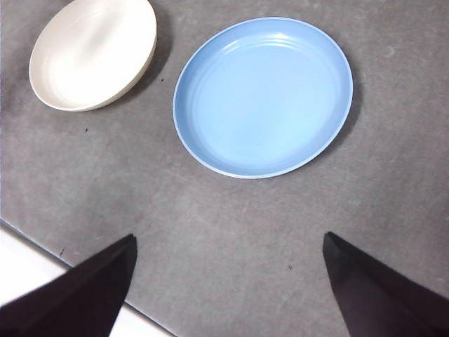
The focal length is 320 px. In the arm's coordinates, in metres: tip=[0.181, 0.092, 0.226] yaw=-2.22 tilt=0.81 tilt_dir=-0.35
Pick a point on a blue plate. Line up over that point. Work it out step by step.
Blue plate: at (264, 94)
Going straight down, the gripper lands at: (293, 278)
Error right in the image ≈ -0.017 m
Error up in the image ≈ 0.203 m
Image right, in the arm's axes = (cos(yaw), sin(yaw)) = (cos(-2.22), sin(-2.22)) = (-0.605, -0.797)
Image up, in the arm's axes = (-sin(yaw), cos(yaw)) = (0.797, -0.605)
Move = error right · image right + error up · image up = -0.017 · (-0.605, -0.797) + 0.203 · (0.797, -0.605) = (0.172, -0.109) m
Goal = tip + move = (0.181, 0.092) + (0.172, -0.109) = (0.353, -0.017) m
Distance to move = √(0.172² + (-0.109)²) = 0.204 m
Lined up to begin with (within 0.02 m)? 0.204 ≥ 0.02, so no
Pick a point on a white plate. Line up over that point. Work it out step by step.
White plate: at (91, 53)
Going straight down, the gripper lands at: (293, 278)
Error right in the image ≈ -0.264 m
Error up in the image ≈ 0.310 m
Image right, in the arm's axes = (cos(yaw), sin(yaw)) = (cos(-2.22), sin(-2.22)) = (-0.605, -0.797)
Image up, in the arm's axes = (-sin(yaw), cos(yaw)) = (0.797, -0.605)
Move = error right · image right + error up · image up = -0.264 · (-0.605, -0.797) + 0.310 · (0.797, -0.605) = (0.407, 0.023) m
Goal = tip + move = (0.181, 0.092) + (0.407, 0.023) = (0.588, 0.115) m
Distance to move = √(0.407² + 0.023²) = 0.408 m
Lined up to begin with (within 0.02 m)? 0.408 ≥ 0.02, so no
